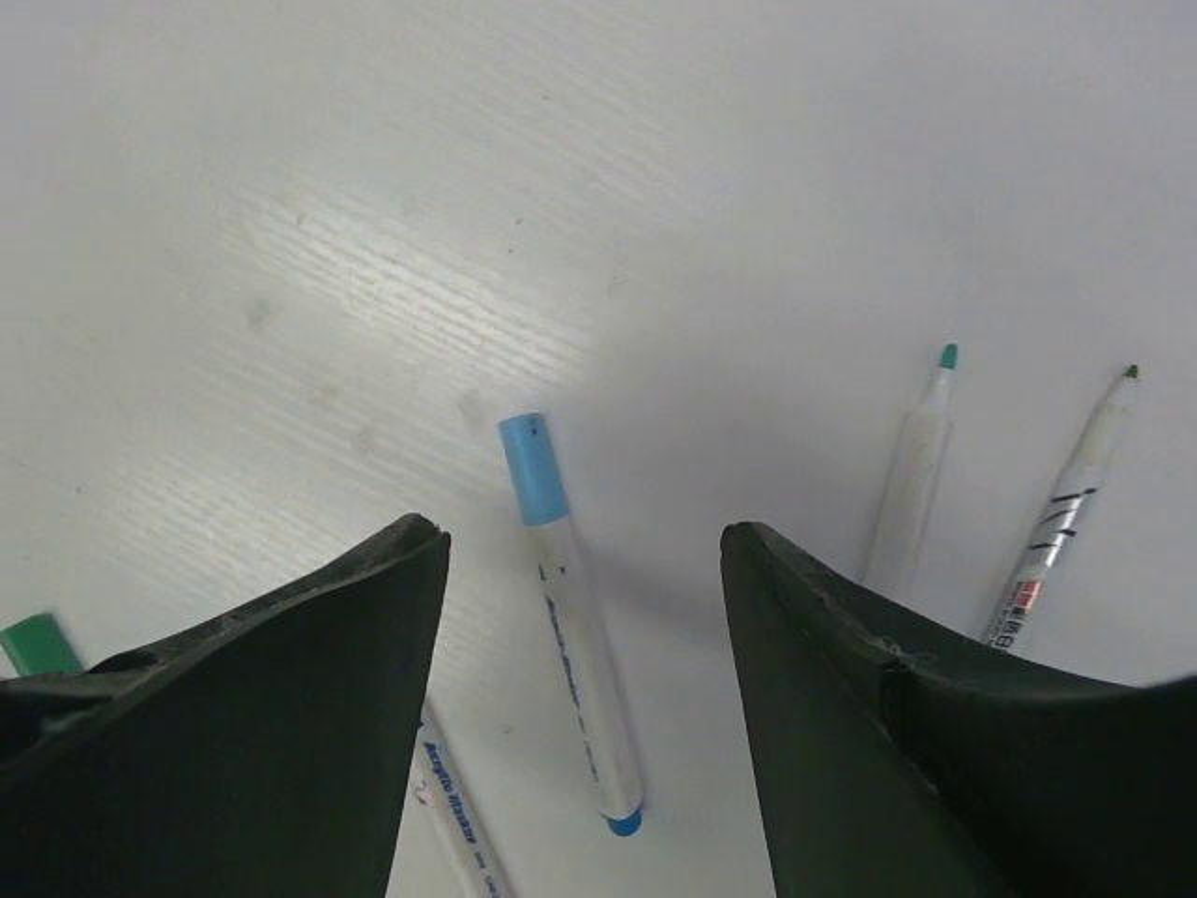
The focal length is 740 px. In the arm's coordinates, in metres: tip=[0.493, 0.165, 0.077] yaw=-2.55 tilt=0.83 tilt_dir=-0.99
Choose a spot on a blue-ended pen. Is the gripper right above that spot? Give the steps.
Blue-ended pen: pixel (575, 622)
Going straight down, the gripper lands at: (582, 499)
Gap right in the picture ≈ -0.002 m
Gap up in the picture ≈ -0.033 m
Picture right, in the arm's axes = (cos(yaw), sin(yaw)) = (cos(-2.55), sin(-2.55)) = (-0.830, -0.558)
Picture up, in the arm's axes = (-sin(yaw), cos(yaw)) = (0.558, -0.830)
Move = gap right · picture right + gap up · picture up = -0.002 · (-0.830, -0.558) + (-0.033) · (0.558, -0.830) = (-0.017, 0.029) m
Goal = tip + move = (0.493, 0.165) + (-0.017, 0.029) = (0.476, 0.194) m
Distance to move = √((-0.017)² + 0.029²) = 0.034 m
Lined up (within 0.02 m)? 0.034 ≥ 0.02, so no
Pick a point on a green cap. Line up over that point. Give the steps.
Green cap: pixel (34, 644)
Going straight down, the gripper lands at: (582, 499)
Gap right in the picture ≈ -0.155 m
Gap up in the picture ≈ -0.042 m
Picture right, in the arm's axes = (cos(yaw), sin(yaw)) = (cos(-2.55), sin(-2.55)) = (-0.830, -0.558)
Picture up, in the arm's axes = (-sin(yaw), cos(yaw)) = (0.558, -0.830)
Move = gap right · picture right + gap up · picture up = -0.155 · (-0.830, -0.558) + (-0.042) · (0.558, -0.830) = (0.105, 0.121) m
Goal = tip + move = (0.493, 0.165) + (0.105, 0.121) = (0.598, 0.286) m
Distance to move = √(0.105² + 0.121²) = 0.160 m
Already lined up (within 0.02 m)? 0.160 ≥ 0.02, so no
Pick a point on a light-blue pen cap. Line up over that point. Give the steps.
Light-blue pen cap: pixel (533, 468)
Going straight down, the gripper lands at: (582, 499)
Gap right in the picture ≈ -0.013 m
Gap up in the picture ≈ 0.010 m
Picture right, in the arm's axes = (cos(yaw), sin(yaw)) = (cos(-2.55), sin(-2.55)) = (-0.830, -0.558)
Picture up, in the arm's axes = (-sin(yaw), cos(yaw)) = (0.558, -0.830)
Move = gap right · picture right + gap up · picture up = -0.013 · (-0.830, -0.558) + 0.010 · (0.558, -0.830) = (0.016, -0.001) m
Goal = tip + move = (0.493, 0.165) + (0.016, -0.001) = (0.509, 0.164) m
Distance to move = √(0.016² + (-0.001)²) = 0.016 m
Already lined up (within 0.02 m)? 0.016 < 0.02, so yes
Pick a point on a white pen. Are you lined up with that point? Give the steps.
White pen: pixel (900, 528)
Going straight down, the gripper lands at: (582, 499)
Gap right in the picture ≈ 0.092 m
Gap up in the picture ≈ -0.007 m
Picture right, in the arm's axes = (cos(yaw), sin(yaw)) = (cos(-2.55), sin(-2.55)) = (-0.830, -0.558)
Picture up, in the arm's axes = (-sin(yaw), cos(yaw)) = (0.558, -0.830)
Move = gap right · picture right + gap up · picture up = 0.092 · (-0.830, -0.558) + (-0.007) · (0.558, -0.830) = (-0.080, -0.046) m
Goal = tip + move = (0.493, 0.165) + (-0.080, -0.046) = (0.413, 0.119) m
Distance to move = √((-0.080)² + (-0.046)²) = 0.092 m
Lined up (within 0.02 m)? 0.092 ≥ 0.02, so no
